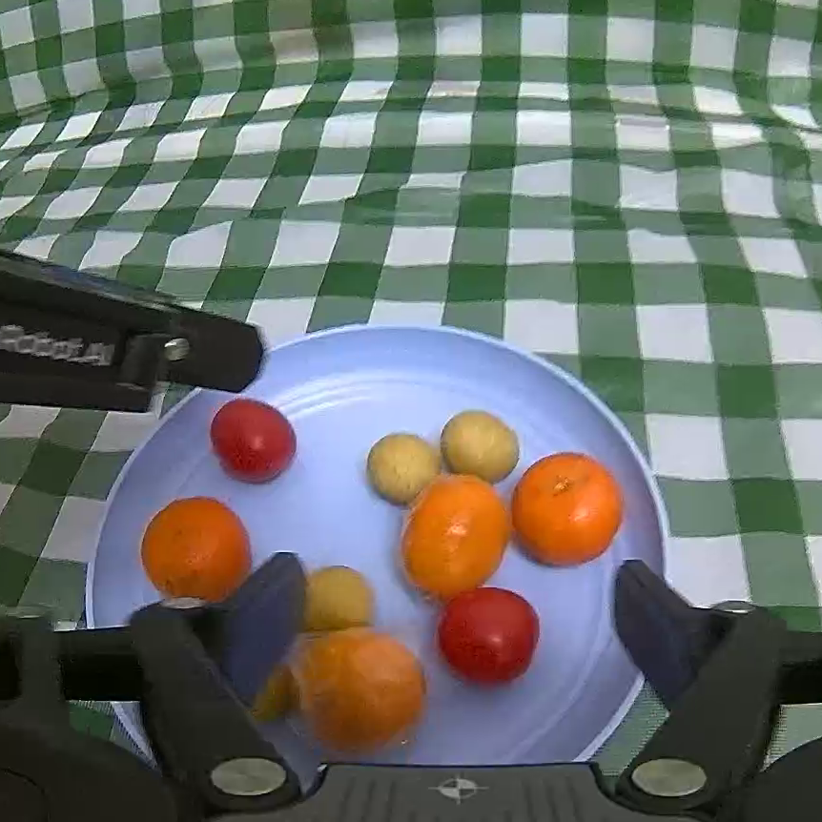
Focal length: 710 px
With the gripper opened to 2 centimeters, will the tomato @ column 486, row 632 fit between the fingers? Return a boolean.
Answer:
false
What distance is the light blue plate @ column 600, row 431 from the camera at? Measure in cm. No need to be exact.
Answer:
26 centimeters
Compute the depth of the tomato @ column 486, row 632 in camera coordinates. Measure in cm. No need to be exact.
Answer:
20 centimeters
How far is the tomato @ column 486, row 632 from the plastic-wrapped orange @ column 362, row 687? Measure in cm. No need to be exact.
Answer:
4 centimeters
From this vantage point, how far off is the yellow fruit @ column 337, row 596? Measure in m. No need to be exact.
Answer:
0.22 meters
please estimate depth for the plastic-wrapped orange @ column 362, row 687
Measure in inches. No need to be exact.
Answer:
7 inches
